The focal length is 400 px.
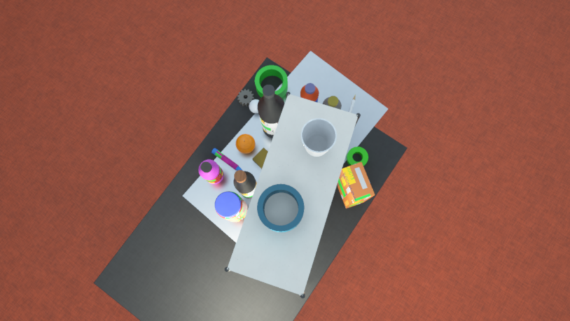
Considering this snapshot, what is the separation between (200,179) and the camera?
48.95 inches

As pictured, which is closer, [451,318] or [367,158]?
[367,158]

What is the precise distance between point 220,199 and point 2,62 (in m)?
2.037

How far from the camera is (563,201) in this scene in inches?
82.20

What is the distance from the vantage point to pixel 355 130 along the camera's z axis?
126.6cm

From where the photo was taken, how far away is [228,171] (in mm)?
1247

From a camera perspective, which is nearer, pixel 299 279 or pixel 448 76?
pixel 299 279

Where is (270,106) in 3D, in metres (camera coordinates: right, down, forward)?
(-0.039, -0.141, 1.041)

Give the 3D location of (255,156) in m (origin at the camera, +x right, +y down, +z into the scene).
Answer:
(-0.091, -0.013, 1.228)

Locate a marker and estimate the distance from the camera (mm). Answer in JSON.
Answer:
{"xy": [226, 159], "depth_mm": 1237}

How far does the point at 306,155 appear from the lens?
923 mm

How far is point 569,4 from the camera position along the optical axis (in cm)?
232.9

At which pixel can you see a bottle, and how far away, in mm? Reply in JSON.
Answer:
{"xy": [211, 171], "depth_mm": 1139}

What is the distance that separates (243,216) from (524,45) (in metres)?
2.016

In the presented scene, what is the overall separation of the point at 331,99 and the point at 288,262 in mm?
496

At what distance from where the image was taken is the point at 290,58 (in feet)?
7.527

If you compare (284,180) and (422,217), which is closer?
(284,180)

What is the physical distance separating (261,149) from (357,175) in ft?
1.124

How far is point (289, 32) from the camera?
7.640ft
